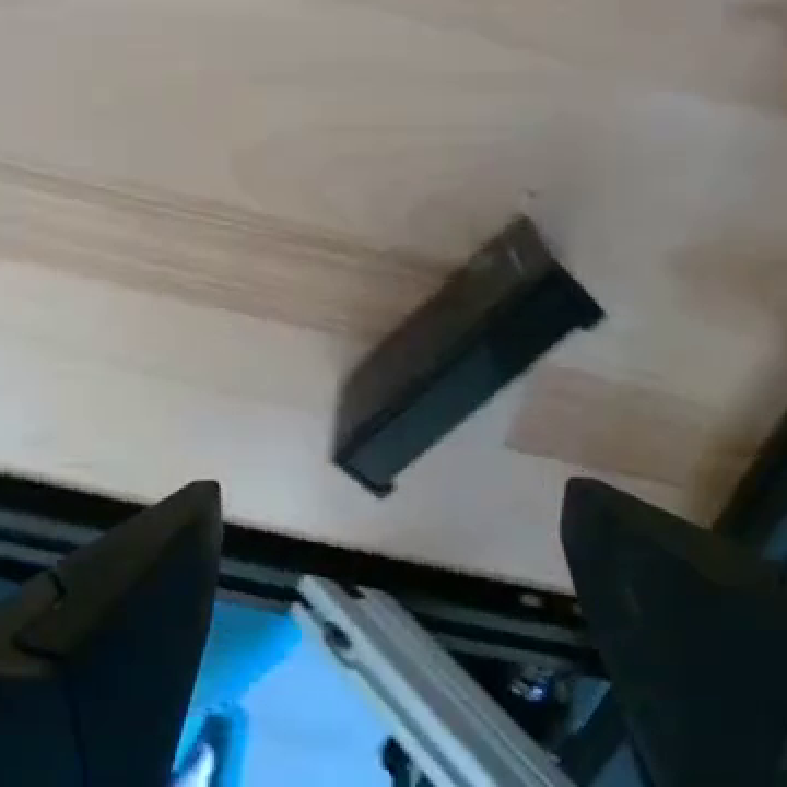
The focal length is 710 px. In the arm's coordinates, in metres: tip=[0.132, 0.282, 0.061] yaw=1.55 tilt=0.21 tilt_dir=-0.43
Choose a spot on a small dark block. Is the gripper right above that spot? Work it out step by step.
Small dark block: at (468, 357)
Going straight down, the gripper lands at: (403, 368)
Error right in the image ≈ 0.013 m
Error up in the image ≈ 0.005 m
Image right, in the arm's axes = (cos(yaw), sin(yaw)) = (cos(1.55), sin(1.55)) = (0.021, 1.000)
Image up, in the arm's axes = (-sin(yaw), cos(yaw)) = (-1.000, 0.021)
Move = error right × image right + error up × image up = 0.013 × (0.021, 1.000) + 0.005 × (-1.000, 0.021) = (-0.005, 0.013) m
Target = tip + move = (0.132, 0.282) + (-0.005, 0.013) = (0.127, 0.295) m
Length of the move = √((-0.005)² + 0.013²) = 0.014 m
Lined up (within 0.02 m)? 0.014 < 0.02, so yes
